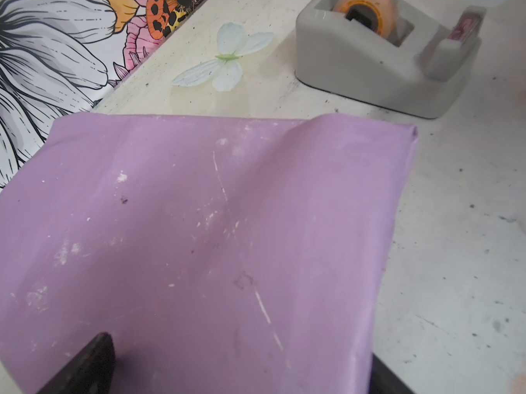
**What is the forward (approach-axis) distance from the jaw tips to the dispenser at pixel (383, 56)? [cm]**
Around 13.3 cm to go.

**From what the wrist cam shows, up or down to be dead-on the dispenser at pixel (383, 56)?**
Up, toward the dispenser at pixel (383, 56).

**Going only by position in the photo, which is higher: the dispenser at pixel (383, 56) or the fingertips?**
In the photo, the dispenser at pixel (383, 56) appears higher than the fingertips.

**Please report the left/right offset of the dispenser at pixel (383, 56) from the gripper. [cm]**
About 10.7 cm to the right.

